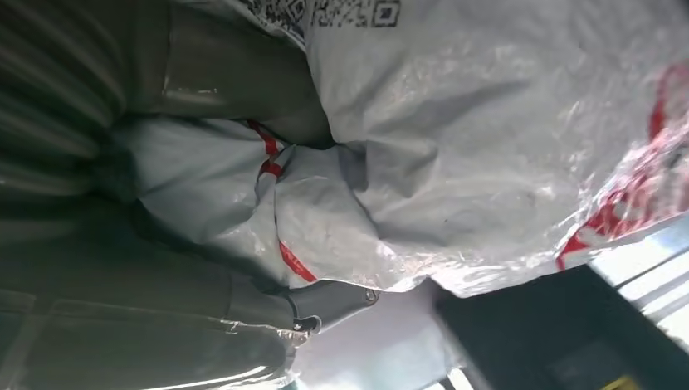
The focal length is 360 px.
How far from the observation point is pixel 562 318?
0.310 meters

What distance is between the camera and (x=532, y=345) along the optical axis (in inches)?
11.87

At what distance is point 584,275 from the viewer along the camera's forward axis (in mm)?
329

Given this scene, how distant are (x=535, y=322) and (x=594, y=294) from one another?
60 millimetres

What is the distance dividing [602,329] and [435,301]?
0.139m

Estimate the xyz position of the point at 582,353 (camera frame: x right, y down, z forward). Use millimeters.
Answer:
(196, 130, 290)

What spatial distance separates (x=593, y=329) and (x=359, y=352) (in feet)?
0.688

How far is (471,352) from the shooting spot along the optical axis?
0.310 m

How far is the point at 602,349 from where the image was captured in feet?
0.944

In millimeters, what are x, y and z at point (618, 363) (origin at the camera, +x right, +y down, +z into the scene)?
(218, 134, 279)

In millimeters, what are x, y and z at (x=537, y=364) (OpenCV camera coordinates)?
(160, 141, 292)

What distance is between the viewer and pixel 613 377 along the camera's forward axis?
0.901ft

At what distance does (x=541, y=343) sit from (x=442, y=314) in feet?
0.279

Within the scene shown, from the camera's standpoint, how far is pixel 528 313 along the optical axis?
0.319 metres

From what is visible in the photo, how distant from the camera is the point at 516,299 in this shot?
32.8 centimetres

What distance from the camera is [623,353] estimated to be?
0.283 metres
